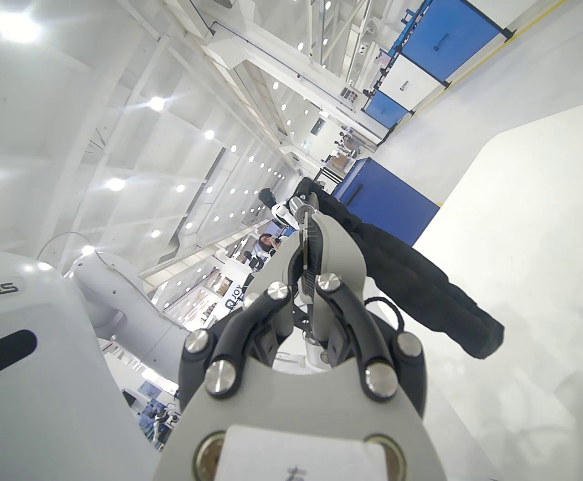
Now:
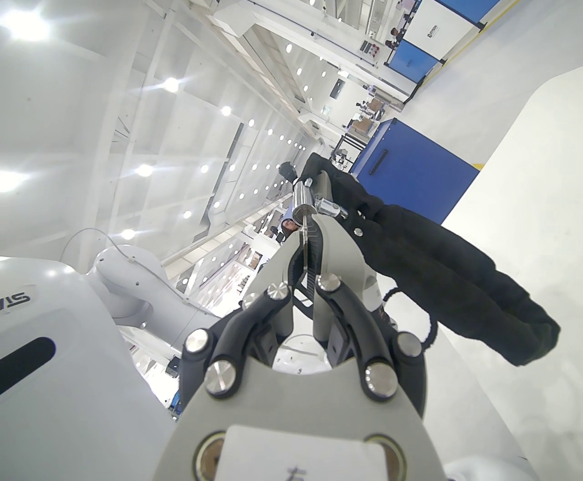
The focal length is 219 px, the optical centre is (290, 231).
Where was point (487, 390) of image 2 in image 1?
[450, 399]
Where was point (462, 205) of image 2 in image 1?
[425, 236]
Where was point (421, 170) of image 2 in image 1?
[390, 204]
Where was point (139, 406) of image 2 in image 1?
[113, 413]
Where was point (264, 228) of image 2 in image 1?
[237, 253]
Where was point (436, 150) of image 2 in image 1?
[403, 188]
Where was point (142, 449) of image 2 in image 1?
[115, 457]
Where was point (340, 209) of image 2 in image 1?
hidden
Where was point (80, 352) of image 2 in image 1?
[60, 350]
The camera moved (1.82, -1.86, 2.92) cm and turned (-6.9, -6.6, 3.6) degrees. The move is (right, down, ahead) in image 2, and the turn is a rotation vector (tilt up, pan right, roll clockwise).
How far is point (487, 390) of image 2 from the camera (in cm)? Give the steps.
Match in image 1: (450, 399)
Lens distortion: too large to triangulate
Depth ≈ 26.7 cm
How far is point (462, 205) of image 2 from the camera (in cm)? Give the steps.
Match in image 1: (425, 236)
Lens distortion: small
Without the rotation = (425, 236) rotated by (6.9, 6.6, -3.6) degrees = (463, 199)
Parallax in y = 199 - 205 = -6 px, too small to triangulate
Depth ≈ 54.4 cm
